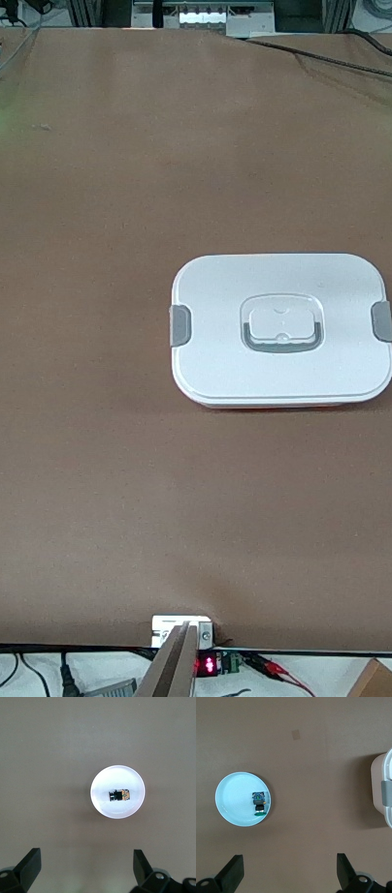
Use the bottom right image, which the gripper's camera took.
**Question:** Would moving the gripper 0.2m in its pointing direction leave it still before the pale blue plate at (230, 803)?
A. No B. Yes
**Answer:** B

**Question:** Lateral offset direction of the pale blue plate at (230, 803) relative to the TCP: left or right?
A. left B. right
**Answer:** A

